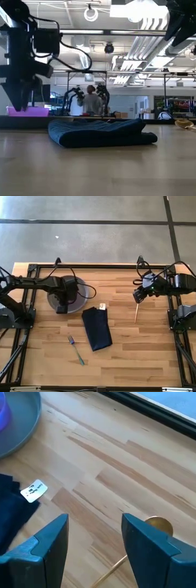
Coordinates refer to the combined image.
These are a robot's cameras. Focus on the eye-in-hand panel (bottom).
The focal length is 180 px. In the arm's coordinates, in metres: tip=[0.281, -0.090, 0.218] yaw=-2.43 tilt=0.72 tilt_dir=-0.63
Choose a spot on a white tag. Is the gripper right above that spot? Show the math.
White tag: pixel (32, 491)
Where the gripper would land: (110, 541)
Offset right in the picture ≈ -0.157 m
Offset up in the picture ≈ 0.105 m
Picture right, in the arm's axes = (cos(yaw), sin(yaw)) = (cos(-2.43), sin(-2.43)) = (-0.757, -0.653)
Picture up, in the arm's axes = (-sin(yaw), cos(yaw)) = (0.653, -0.757)
Move = offset right · picture right + offset up · picture up = -0.157 · (-0.757, -0.653) + 0.105 · (0.653, -0.757) = (0.187, 0.023) m
New position = tip + move = (0.281, -0.090) + (0.187, 0.023) = (0.468, -0.067) m
Length of the move = √(0.187² + 0.023²) = 0.188 m
Lined up (within 0.02 m)? 0.188 ≥ 0.02, so no
